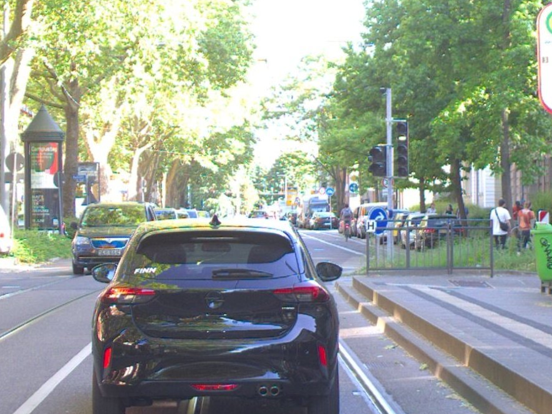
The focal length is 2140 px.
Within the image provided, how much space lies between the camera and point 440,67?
6369 centimetres

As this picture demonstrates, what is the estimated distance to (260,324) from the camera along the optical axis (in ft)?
45.9

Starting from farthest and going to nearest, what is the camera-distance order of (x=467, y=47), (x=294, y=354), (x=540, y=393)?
(x=467, y=47) → (x=540, y=393) → (x=294, y=354)

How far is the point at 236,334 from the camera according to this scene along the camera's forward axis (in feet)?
45.7

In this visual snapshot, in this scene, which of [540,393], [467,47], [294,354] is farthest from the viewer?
[467,47]

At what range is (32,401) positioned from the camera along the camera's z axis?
54.8ft

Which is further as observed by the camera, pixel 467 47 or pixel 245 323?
pixel 467 47

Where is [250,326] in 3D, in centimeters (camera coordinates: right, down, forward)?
(-17, 77, 1392)

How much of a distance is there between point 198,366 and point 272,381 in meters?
0.49

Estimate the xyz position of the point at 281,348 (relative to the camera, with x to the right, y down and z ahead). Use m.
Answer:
(0.03, 0.91, 13.89)

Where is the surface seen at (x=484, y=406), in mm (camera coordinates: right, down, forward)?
(1553, 1482, 15973)

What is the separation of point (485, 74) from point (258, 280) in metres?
51.5

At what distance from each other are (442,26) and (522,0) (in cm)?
257

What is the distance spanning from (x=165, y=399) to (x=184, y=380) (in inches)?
15.7

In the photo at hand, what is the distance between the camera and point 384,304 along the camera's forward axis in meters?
30.1

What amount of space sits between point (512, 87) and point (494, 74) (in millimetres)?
9008

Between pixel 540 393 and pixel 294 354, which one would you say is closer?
pixel 294 354

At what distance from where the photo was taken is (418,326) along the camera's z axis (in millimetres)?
24594

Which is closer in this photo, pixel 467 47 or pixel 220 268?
pixel 220 268

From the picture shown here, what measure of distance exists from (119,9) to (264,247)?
4441 cm

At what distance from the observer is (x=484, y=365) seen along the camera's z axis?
18.4 m

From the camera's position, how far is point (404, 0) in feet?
250

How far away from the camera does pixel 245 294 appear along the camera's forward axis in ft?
45.6
